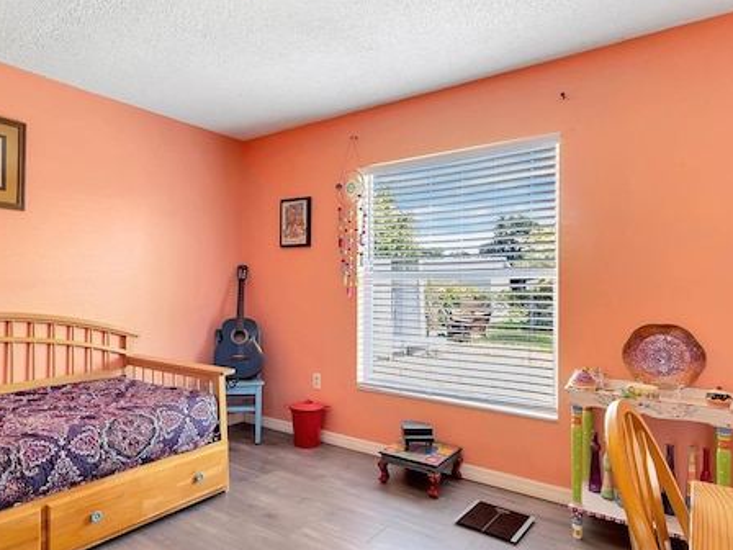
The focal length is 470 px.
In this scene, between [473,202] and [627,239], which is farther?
[473,202]

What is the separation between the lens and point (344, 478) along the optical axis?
2.73 metres

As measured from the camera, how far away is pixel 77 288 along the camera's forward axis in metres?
2.80

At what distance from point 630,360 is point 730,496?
1.50 meters

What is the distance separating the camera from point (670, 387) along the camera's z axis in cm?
224

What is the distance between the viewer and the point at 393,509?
2366 mm

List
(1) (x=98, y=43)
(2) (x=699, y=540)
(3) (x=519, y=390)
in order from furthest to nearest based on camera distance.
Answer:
(3) (x=519, y=390) → (1) (x=98, y=43) → (2) (x=699, y=540)

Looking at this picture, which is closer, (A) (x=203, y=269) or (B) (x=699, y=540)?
(B) (x=699, y=540)

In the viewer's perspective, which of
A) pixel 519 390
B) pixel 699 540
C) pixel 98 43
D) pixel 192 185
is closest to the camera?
pixel 699 540

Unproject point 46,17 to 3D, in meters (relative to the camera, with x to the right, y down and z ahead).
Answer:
(-1.45, -1.16, 2.07)

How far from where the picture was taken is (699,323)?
2.29m

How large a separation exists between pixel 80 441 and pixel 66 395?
0.65 meters

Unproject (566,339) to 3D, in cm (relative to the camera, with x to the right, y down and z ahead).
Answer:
(104, 35, 259)

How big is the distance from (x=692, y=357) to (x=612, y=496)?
72cm

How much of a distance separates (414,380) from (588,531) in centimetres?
122

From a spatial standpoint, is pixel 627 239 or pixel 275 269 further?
pixel 275 269

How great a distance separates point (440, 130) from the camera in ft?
9.88

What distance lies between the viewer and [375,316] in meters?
3.30

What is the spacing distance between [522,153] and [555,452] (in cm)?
163

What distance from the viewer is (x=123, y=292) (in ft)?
10.0

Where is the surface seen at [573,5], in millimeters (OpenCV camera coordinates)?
(860, -1132, 2158)

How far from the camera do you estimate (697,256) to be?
7.56 ft

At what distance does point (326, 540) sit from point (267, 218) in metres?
2.47
